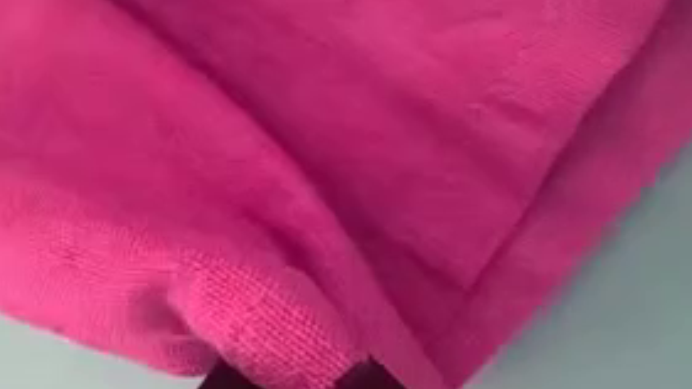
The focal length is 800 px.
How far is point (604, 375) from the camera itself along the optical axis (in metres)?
0.160

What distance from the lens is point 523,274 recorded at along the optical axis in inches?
6.14

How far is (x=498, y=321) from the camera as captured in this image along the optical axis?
0.513 feet

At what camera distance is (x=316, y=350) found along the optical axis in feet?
0.309

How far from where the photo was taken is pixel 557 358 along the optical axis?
0.535 feet

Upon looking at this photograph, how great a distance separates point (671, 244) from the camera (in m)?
0.152

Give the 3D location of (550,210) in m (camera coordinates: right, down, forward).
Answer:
(0.036, 0.003, 0.155)

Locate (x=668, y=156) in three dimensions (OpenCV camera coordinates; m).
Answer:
(0.054, -0.006, 0.149)

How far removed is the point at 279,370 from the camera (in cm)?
9.1

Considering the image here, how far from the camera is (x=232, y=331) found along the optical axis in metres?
0.097

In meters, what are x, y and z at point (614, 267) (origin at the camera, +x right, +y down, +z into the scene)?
(0.048, 0.014, 0.156)

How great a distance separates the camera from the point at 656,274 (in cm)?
15.4
